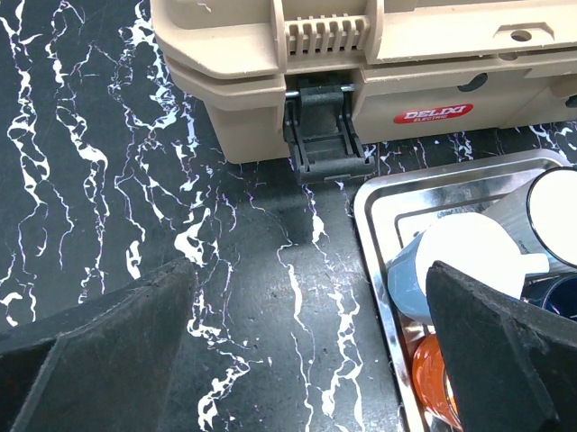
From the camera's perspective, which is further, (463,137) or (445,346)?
(463,137)

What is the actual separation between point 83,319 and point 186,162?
335mm

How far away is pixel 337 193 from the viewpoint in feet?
1.318

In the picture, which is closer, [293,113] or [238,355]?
[293,113]

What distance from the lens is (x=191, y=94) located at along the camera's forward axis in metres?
0.246

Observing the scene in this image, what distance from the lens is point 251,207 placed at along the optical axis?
395 millimetres

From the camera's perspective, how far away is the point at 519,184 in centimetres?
41.2

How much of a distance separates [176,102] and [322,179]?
246 mm

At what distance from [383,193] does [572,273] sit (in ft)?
0.592

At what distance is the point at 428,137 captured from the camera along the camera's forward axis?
0.425 m

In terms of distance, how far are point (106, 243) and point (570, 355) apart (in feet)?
1.259

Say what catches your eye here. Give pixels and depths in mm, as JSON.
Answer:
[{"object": "tray", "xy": [373, 225], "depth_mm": 389}]

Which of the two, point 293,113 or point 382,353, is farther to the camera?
point 382,353

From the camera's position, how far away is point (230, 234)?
38.6cm

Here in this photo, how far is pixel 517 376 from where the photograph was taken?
8.5 centimetres

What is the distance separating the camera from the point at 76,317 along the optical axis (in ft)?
0.295

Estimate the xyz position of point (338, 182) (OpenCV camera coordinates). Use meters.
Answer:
(0.053, -0.035, 0.405)

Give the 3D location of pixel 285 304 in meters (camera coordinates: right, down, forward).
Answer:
(-0.002, 0.084, 0.368)
